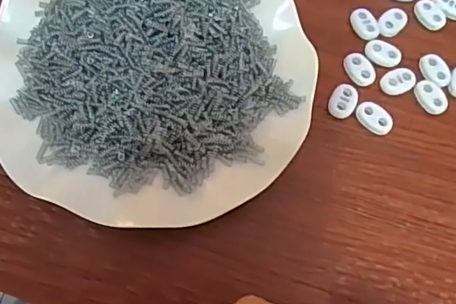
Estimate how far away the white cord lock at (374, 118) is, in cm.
30.2
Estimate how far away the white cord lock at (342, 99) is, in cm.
30.4
